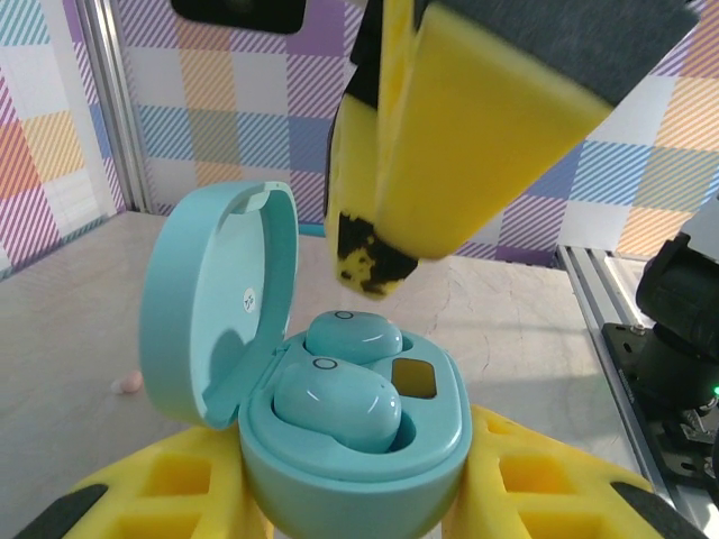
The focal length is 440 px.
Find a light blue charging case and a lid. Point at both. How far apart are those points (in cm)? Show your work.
Light blue charging case: at (371, 465), depth ≈ 5.9 cm
Lid: at (215, 304), depth ≈ 8.3 cm
Gap in the image plane ≈ 3.4 cm
Depth gap = 8.3 − 5.9 = 2.4 cm
Straight-line distance = √(gap in the image plane² + depth gap²) = √(3.4² + 2.4²) = 4.2 cm
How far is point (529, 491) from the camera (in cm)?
6.8
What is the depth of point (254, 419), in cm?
6.8
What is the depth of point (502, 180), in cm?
7.3
